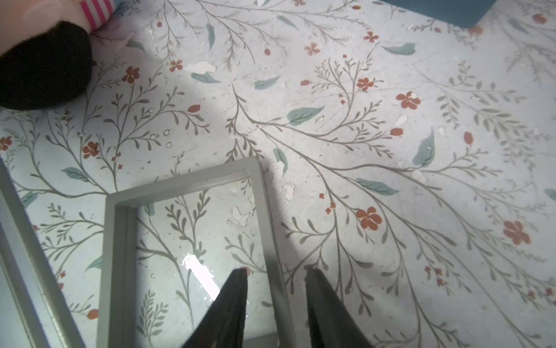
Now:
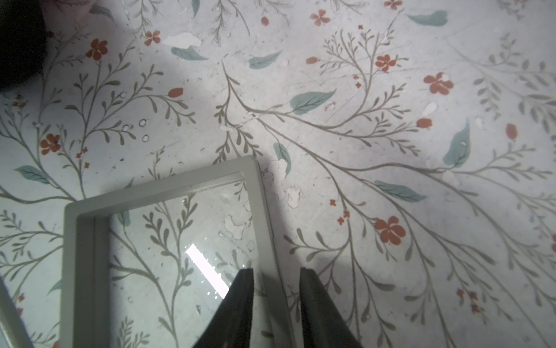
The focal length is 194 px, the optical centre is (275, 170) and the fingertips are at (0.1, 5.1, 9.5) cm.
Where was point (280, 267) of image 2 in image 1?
[278, 249]
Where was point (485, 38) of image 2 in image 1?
[446, 64]
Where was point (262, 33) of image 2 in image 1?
[265, 61]
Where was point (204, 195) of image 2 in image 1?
[216, 190]
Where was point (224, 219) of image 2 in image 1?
[232, 210]
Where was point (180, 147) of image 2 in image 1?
[197, 151]
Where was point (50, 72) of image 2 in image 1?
[92, 93]
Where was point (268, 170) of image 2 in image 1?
[269, 170]
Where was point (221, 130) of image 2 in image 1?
[230, 138]
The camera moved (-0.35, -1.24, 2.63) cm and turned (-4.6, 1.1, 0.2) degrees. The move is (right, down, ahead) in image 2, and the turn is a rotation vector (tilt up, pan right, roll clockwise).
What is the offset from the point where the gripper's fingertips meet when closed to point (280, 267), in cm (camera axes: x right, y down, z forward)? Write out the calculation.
Match in image 1: (278, 249)
Lens distortion: small
Without the rotation = (278, 249) rotated by (4.6, -1.1, -0.2) degrees = (274, 231)
Disparity in y = 231 - 267 = -36 px
Pixels from centre = 231 - 170 = 61 px
Depth = (focal length × move down - pixels from centre × move ahead) / disparity = (194 × (-1.24) - 61 × 2.63) / (-36) = (-240.56 - 160.43) / (-36) = -400.99 / (-36) = 11.1 cm
Right of the camera ≈ 0.3 cm
Down from the camera ≈ 5.2 cm
From the fingertips = (right, down, depth) - fingertips = (0.3, 5.2, 11.1) - (0.1, 5.1, 9.5) = (0.2, 0.1, 1.6) cm
Between the fingers? maybe
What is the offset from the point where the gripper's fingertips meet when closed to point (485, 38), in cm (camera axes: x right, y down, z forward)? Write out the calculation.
Match in image 1: (446, 64)
Lens distortion: small
Without the rotation = (446, 64) rotated by (4.6, -1.1, -0.2) degrees = (447, 44)
Disparity in x = 447 - 485 = -38 px
Pixels from centre = 447 - 275 = 172 px
Depth = (focal length × move right - pixels from centre × move ahead) / disparity = (194 × (-0.35) - 172 × 2.63) / (-38) = (-67.9 - 452.36) / (-38) = -520.26 / (-38) = 13.7 cm
Right of the camera ≈ 14.9 cm
Down from the camera ≈ -8.7 cm
From the fingertips = (right, down, depth) - fingertips = (14.9, -8.7, 13.7) - (0.1, 5.1, 9.5) = (14.8, -13.8, 4.2) cm
Between the fingers? no
